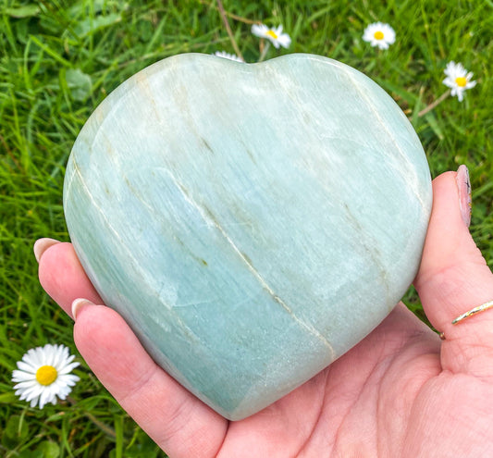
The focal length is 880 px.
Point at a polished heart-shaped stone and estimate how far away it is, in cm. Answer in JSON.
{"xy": [247, 217], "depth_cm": 24.1}
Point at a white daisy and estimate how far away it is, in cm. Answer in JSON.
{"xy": [44, 375], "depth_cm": 28.0}
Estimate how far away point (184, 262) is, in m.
0.240
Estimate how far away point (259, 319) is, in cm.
24.2
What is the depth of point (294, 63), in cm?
25.7
